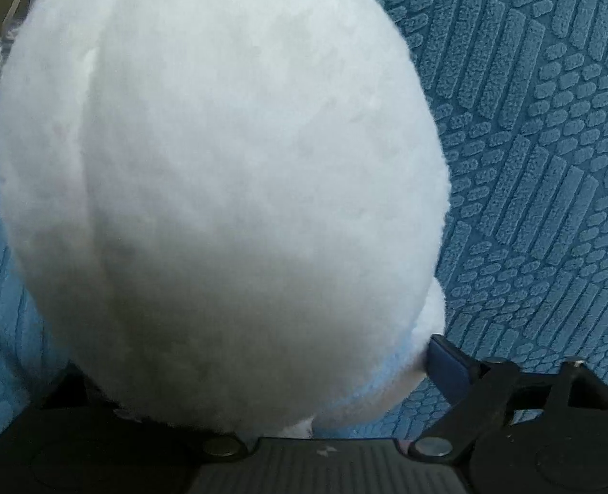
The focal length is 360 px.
Input: What is the true 3D distance from the spot at pixel (552, 77) to the blue cover seen at (570, 170)? Measure in centimeters. Say it as you would aloud.
Output: Five centimetres
Input: So which is further, the blue cover seen at (570, 170) or the spot at pixel (468, 445)?
Output: The blue cover seen at (570, 170)
Input: What's the range from the camera to the spot at pixel (98, 371)? Measure in centimeters. Say it as you would aloud.
Output: Seven centimetres
Input: Need depth of the spot at pixel (457, 90) from the camera. Measure in centimeters. Say it as you would aloud.
Output: Sixteen centimetres
Input: Please compute the straight-line distance between the spot at pixel (468, 445) and the spot at pixel (457, 90). Measure in centimeters. Say it as you would aloud.
Output: Seventeen centimetres
Input: What's farther from the viewpoint: the spot at pixel (552, 77) or the spot at pixel (505, 375)?
Output: The spot at pixel (552, 77)
Input: Is the spot at pixel (554, 199) set back farther from the camera than the spot at pixel (458, 329)? Write 1 for yes and 0 for no.
Output: 0
